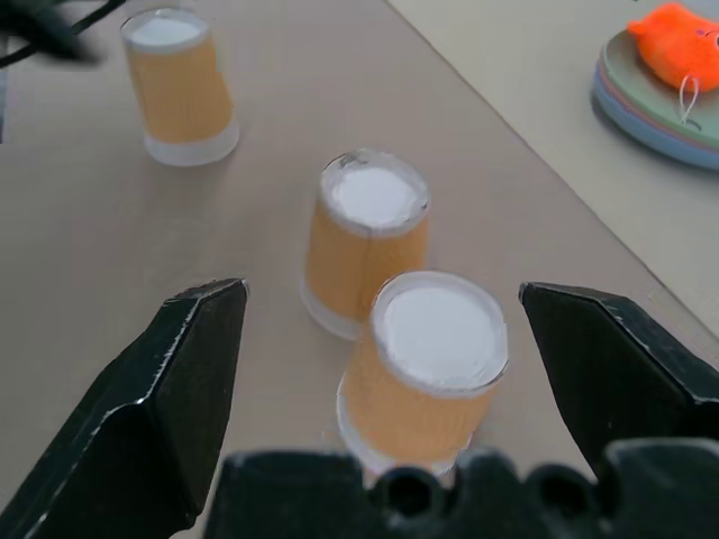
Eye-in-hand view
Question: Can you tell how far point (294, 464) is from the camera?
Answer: Close to 5.0 centimeters.

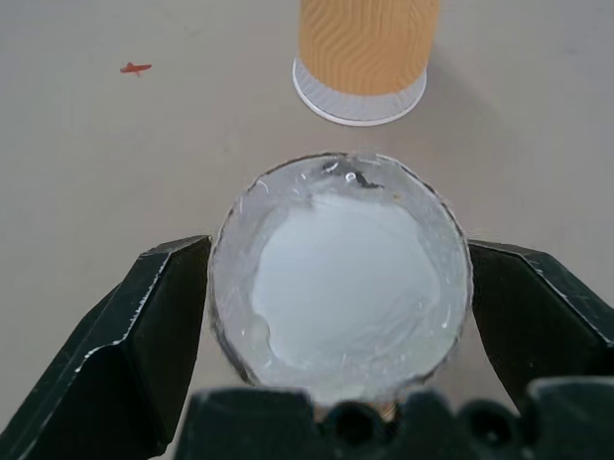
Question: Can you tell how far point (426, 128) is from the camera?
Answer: Close to 18.2 centimeters.

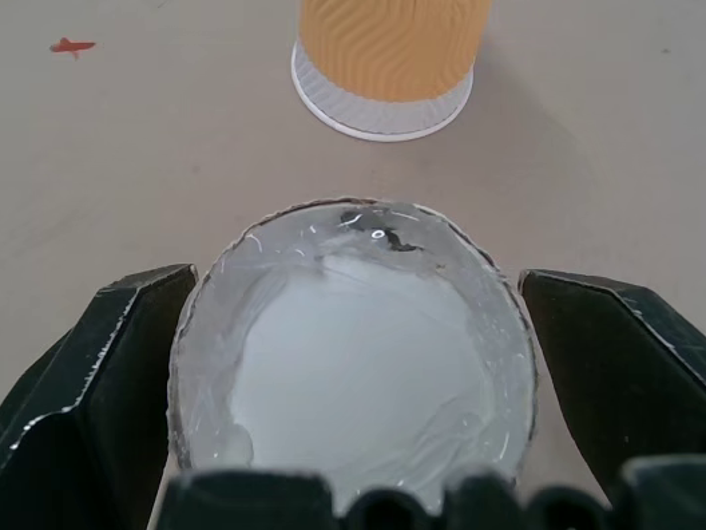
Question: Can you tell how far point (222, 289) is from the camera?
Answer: Close to 8.4 centimeters.

